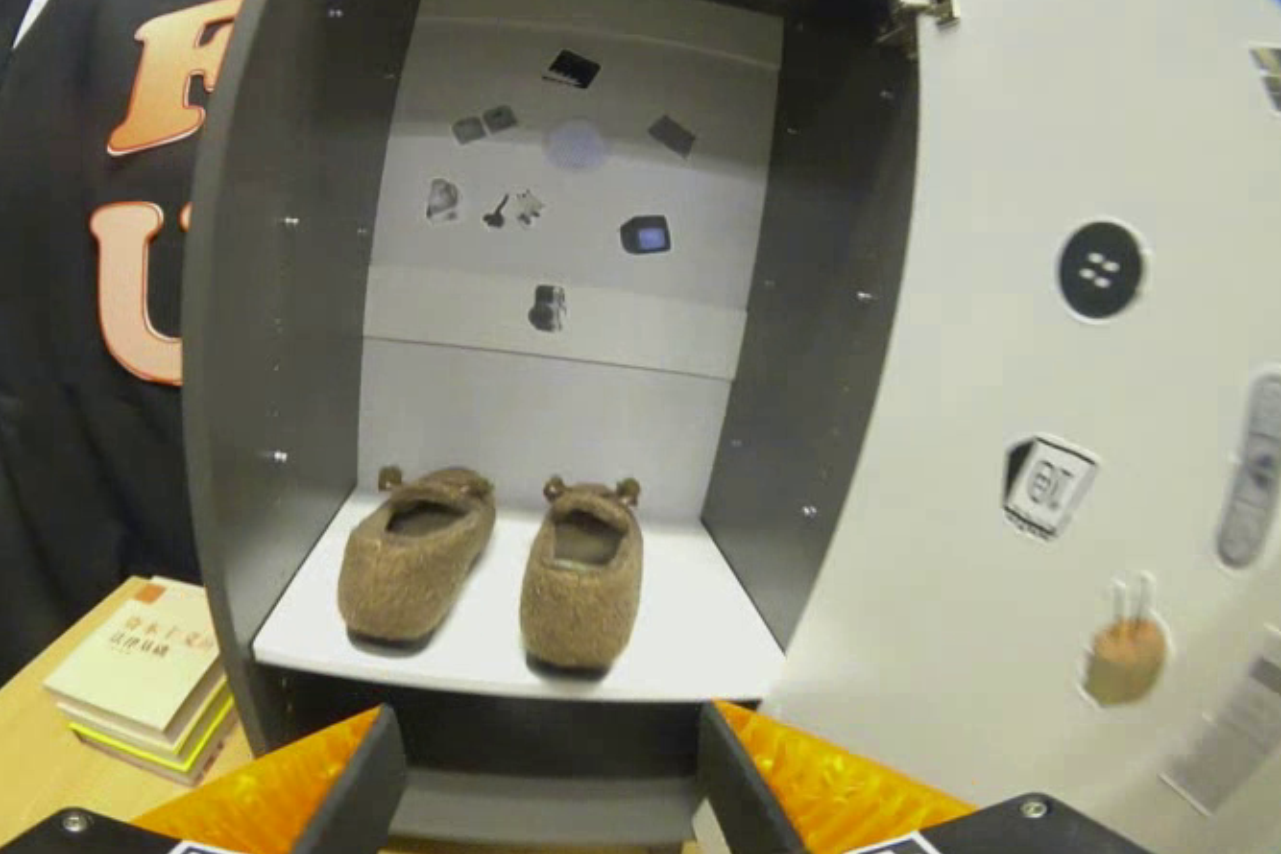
[request] Grasp planning: width of the brown fuzzy shoe at (588, 544), in mm? A rough figure will do. Digits only.
[reply] 65
